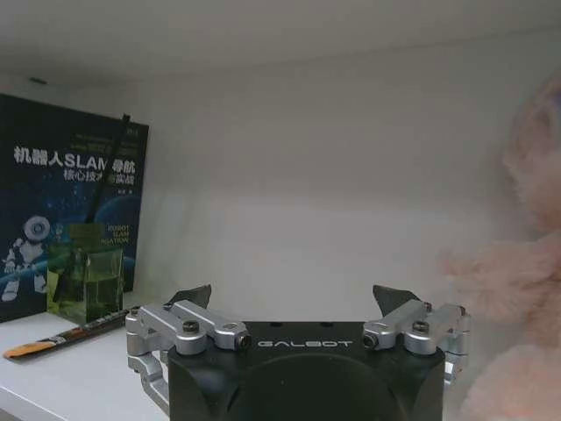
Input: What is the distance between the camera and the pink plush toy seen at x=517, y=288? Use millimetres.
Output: 229 millimetres
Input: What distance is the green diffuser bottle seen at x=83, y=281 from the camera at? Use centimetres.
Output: 38.3 centimetres
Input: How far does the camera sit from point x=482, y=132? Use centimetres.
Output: 32.2 centimetres
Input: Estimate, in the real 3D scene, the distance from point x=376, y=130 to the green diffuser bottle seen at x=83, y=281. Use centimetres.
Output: 36.4 centimetres
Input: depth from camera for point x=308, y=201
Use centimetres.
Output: 40.2 centimetres
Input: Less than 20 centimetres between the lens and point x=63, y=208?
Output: no
